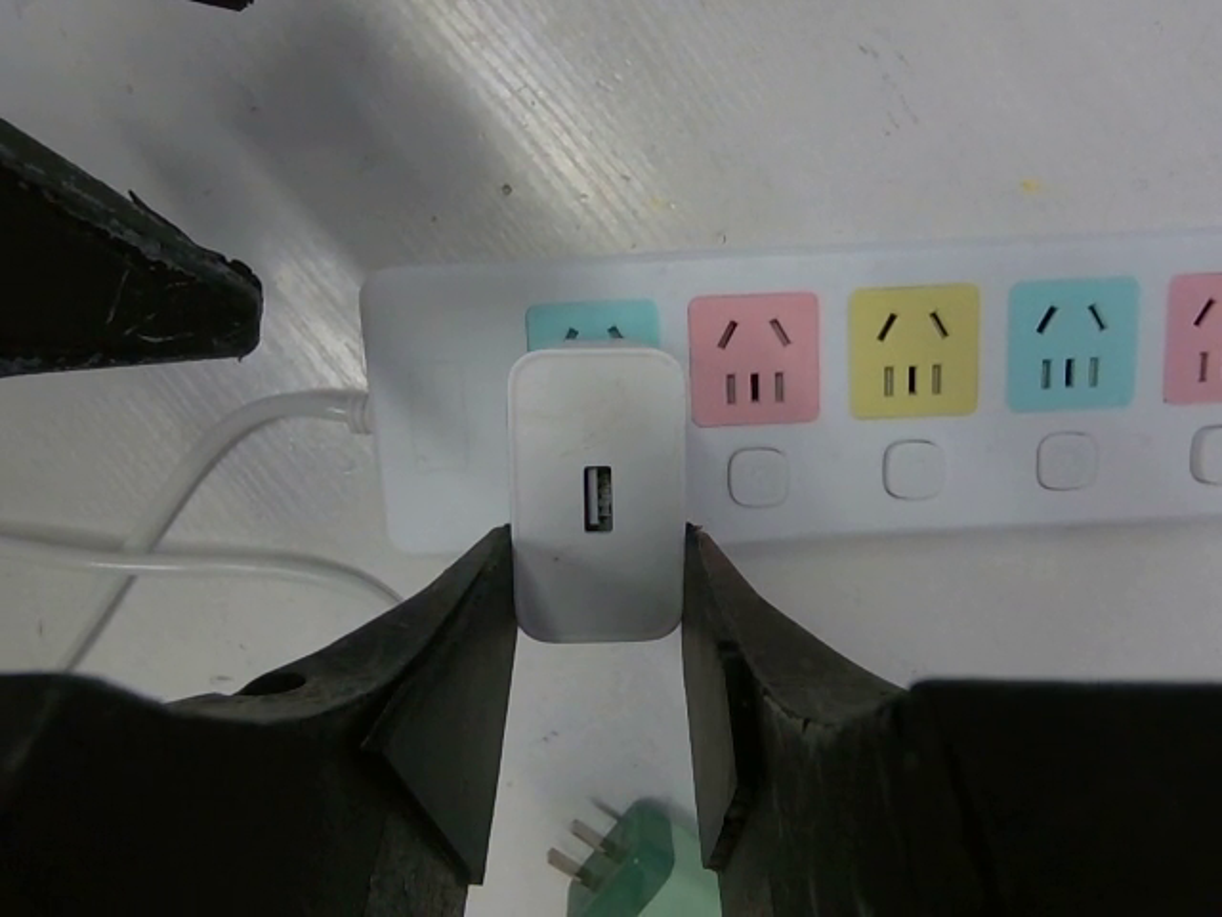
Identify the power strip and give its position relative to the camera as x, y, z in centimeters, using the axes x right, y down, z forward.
[5.8, 0.9, 20.2]
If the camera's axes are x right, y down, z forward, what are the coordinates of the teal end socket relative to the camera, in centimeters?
[-0.9, -3.6, 19.4]
